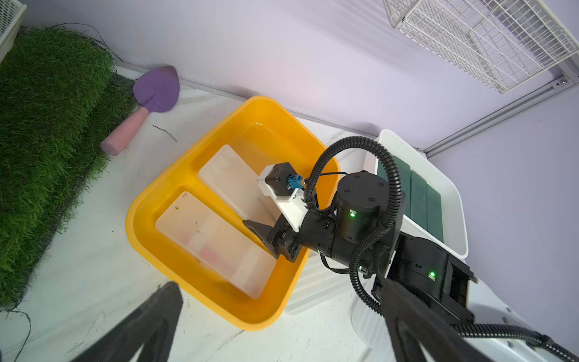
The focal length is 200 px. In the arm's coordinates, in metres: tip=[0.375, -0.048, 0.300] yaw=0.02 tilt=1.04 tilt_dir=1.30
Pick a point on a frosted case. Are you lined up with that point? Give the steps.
Frosted case: pixel (231, 182)
Spot straight below the gripper: (214, 296)
Gap right in the image ≈ 0.007 m
Gap up in the image ≈ 0.170 m
Image right, in the arm's axes = (cos(yaw), sin(yaw)) = (cos(0.02), sin(0.02)) = (1.000, 0.020)
Image up, in the arm's axes = (-sin(yaw), cos(yaw)) = (-0.020, 1.000)
Move = gap right * image right + gap up * image up = 0.007 * (1.000, 0.020) + 0.170 * (-0.020, 1.000) = (0.004, 0.170) m
Target = tip + move = (0.375, -0.048) + (0.004, 0.170) = (0.379, 0.122) m
Length of the move = sqrt(0.004^2 + 0.170^2) = 0.170 m
Lined up (within 0.02 m)? 0.170 >= 0.02, so no
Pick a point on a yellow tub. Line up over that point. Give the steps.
Yellow tub: pixel (157, 194)
Spot straight below the gripper: (214, 296)
Gap right in the image ≈ -0.098 m
Gap up in the image ≈ 0.122 m
Image right, in the arm's axes = (cos(yaw), sin(yaw)) = (cos(0.02), sin(0.02)) = (1.000, 0.020)
Image up, in the arm's axes = (-sin(yaw), cos(yaw)) = (-0.020, 1.000)
Move = gap right * image right + gap up * image up = -0.098 * (1.000, 0.020) + 0.122 * (-0.020, 1.000) = (-0.100, 0.120) m
Target = tip + move = (0.375, -0.048) + (-0.100, 0.120) = (0.275, 0.072) m
Length of the move = sqrt((-0.100)^2 + 0.120^2) = 0.156 m
Lined up to begin with (within 0.02 m)? 0.156 >= 0.02, so no
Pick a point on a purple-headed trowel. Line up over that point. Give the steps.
Purple-headed trowel: pixel (157, 87)
Spot straight below the gripper: (214, 296)
Gap right in the image ≈ -0.155 m
Gap up in the image ≈ 0.334 m
Image right, in the arm's axes = (cos(yaw), sin(yaw)) = (cos(0.02), sin(0.02)) = (1.000, 0.020)
Image up, in the arm's axes = (-sin(yaw), cos(yaw)) = (-0.020, 1.000)
Move = gap right * image right + gap up * image up = -0.155 * (1.000, 0.020) + 0.334 * (-0.020, 1.000) = (-0.162, 0.331) m
Target = tip + move = (0.375, -0.048) + (-0.162, 0.331) = (0.213, 0.283) m
Length of the move = sqrt((-0.162)^2 + 0.331^2) = 0.369 m
Lined up to begin with (within 0.02 m)? 0.369 >= 0.02, so no
